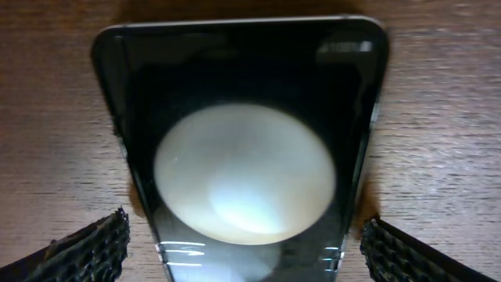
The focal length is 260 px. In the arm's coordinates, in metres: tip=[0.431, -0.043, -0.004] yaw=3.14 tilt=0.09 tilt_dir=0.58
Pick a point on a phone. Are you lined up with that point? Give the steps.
Phone: pixel (300, 66)
Where the gripper would land: (248, 231)
Error right in the image ≈ 0.013 m
Error up in the image ≈ 0.061 m
Image right, in the arm's axes = (cos(yaw), sin(yaw)) = (cos(3.14), sin(3.14)) = (-1.000, 0.002)
Image up, in the arm's axes = (-sin(yaw), cos(yaw)) = (-0.002, -1.000)
Move = error right · image right + error up · image up = 0.013 · (-1.000, 0.002) + 0.061 · (-0.002, -1.000) = (-0.013, -0.061) m
New position = tip + move = (0.431, -0.043) + (-0.013, -0.061) = (0.418, -0.104) m
Distance to move = √((-0.013)² + (-0.061)²) = 0.062 m
Lined up (within 0.02 m)? 0.062 ≥ 0.02, so no
